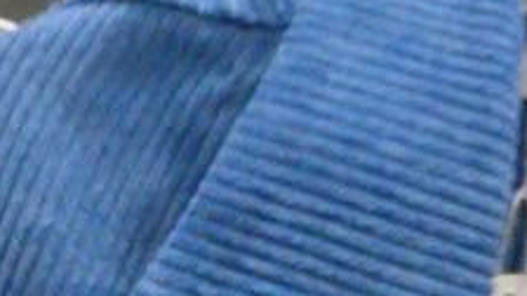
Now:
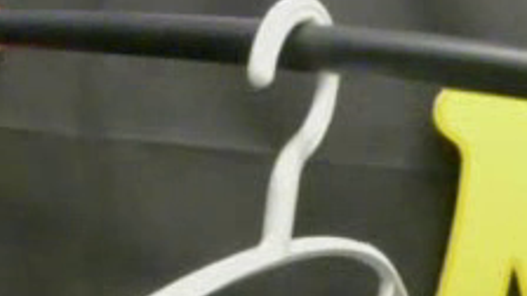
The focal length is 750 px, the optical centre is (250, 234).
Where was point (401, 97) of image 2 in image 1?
hidden
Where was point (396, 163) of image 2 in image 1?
hidden
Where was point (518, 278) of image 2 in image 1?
hidden
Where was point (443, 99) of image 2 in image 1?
hidden
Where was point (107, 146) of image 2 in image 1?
out of view
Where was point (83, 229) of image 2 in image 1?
out of view
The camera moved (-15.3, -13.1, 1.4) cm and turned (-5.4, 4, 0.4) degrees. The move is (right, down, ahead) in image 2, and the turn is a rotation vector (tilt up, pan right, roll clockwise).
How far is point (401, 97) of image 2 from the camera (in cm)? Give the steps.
Match in image 1: hidden, so can't triangulate
Estimated depth ≈ 54.5 cm
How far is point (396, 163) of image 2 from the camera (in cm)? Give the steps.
Match in image 1: hidden, so can't triangulate
Estimated depth ≈ 55.6 cm
